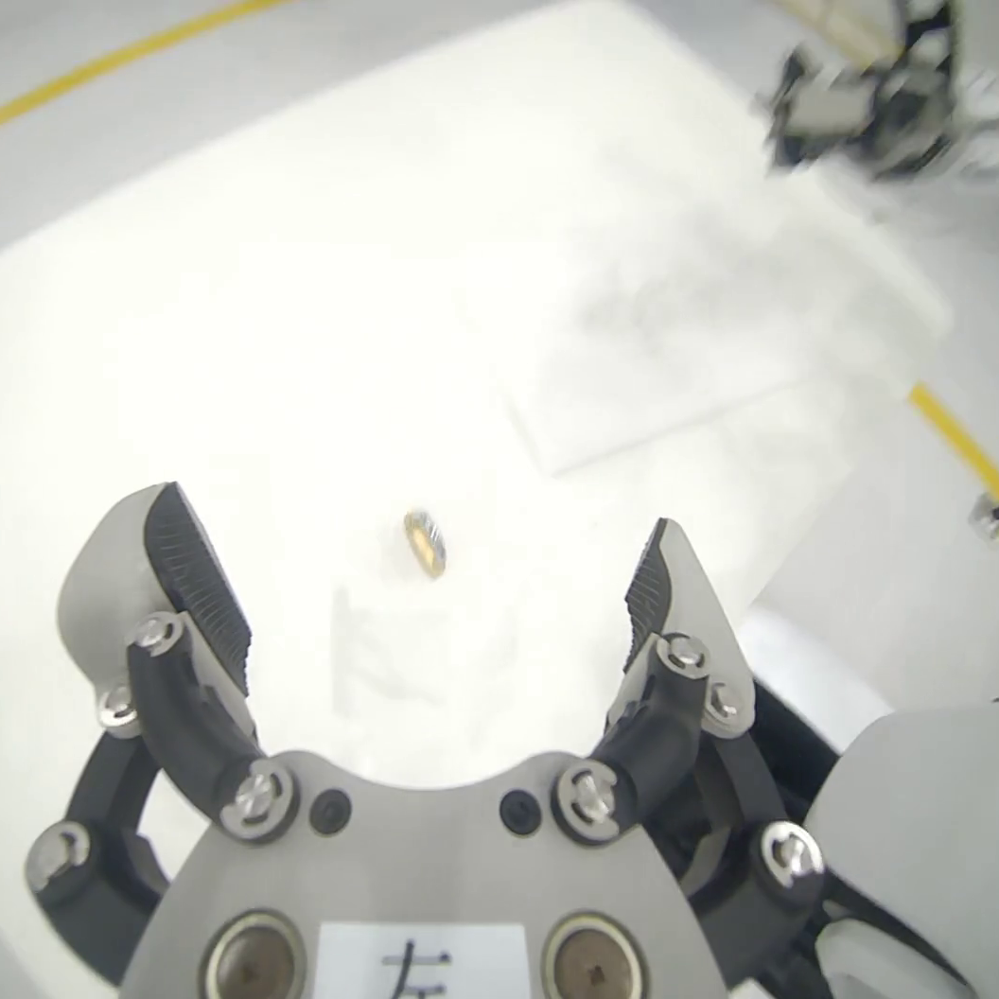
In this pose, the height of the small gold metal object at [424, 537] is 2.8 cm.
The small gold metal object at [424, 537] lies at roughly 29.4 cm from the camera.
